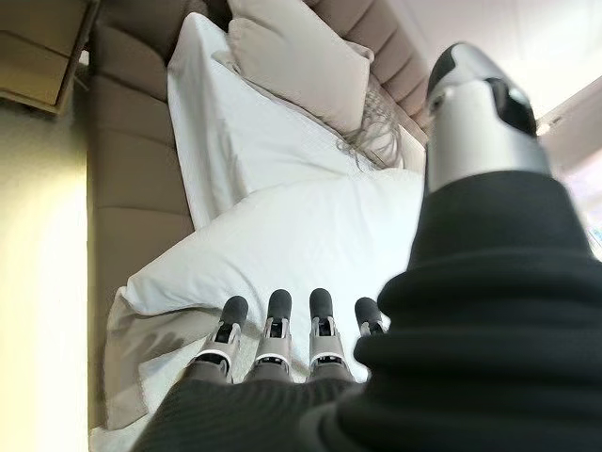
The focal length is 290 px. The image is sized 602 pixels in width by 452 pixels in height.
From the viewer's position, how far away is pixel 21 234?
0.575 m

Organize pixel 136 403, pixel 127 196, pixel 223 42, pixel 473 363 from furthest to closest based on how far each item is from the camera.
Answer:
pixel 223 42 → pixel 127 196 → pixel 136 403 → pixel 473 363

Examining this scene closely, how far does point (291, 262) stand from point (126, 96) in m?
0.627

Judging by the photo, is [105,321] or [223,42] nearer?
[105,321]

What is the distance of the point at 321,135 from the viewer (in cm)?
96.4

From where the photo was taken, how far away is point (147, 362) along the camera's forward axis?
1.202ft

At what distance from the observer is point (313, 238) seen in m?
0.440

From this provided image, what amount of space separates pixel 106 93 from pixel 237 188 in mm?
412

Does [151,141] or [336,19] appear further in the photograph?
[336,19]

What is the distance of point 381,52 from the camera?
1.214 metres

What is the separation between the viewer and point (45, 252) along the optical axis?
589 mm

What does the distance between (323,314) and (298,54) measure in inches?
36.30

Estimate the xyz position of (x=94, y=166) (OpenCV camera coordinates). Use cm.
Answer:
(-40.1, -12.9, 58.0)

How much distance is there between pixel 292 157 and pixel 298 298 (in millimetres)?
459

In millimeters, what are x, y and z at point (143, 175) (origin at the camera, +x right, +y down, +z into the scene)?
(-319, -115, 609)

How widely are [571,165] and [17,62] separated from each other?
3156 millimetres

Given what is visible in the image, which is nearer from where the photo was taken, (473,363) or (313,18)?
(473,363)

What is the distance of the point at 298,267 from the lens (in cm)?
39.1

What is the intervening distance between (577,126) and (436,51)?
1.482 metres

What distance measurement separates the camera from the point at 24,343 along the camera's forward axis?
50.1 centimetres

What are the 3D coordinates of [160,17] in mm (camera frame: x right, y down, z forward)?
(-379, -600, 814)

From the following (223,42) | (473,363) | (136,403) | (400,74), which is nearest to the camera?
(473,363)

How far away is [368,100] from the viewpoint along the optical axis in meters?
1.182
